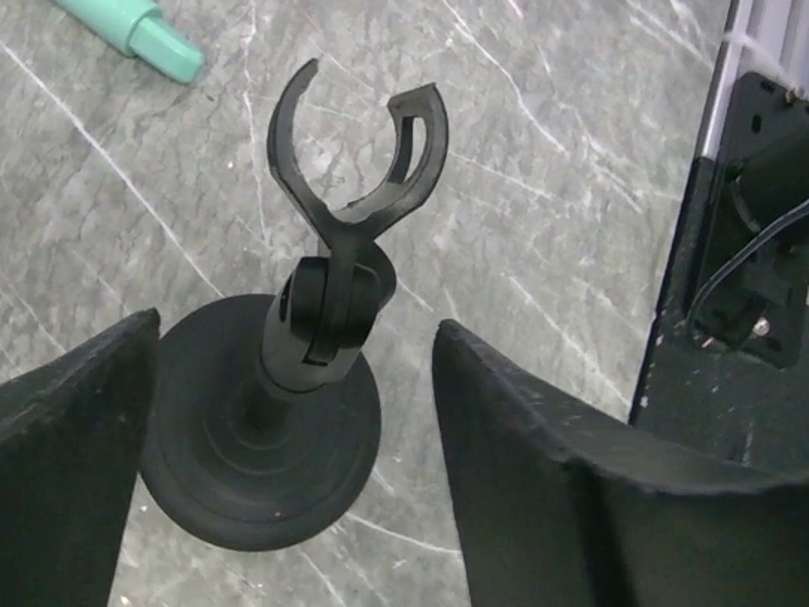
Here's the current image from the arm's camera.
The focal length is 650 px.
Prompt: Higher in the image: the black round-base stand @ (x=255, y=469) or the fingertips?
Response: The fingertips.

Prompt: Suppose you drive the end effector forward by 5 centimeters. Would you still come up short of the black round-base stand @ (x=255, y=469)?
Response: No.

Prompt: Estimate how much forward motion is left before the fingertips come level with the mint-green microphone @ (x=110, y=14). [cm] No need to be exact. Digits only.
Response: 23

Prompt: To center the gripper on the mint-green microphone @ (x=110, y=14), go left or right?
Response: left

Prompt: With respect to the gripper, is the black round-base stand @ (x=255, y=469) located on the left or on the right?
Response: left

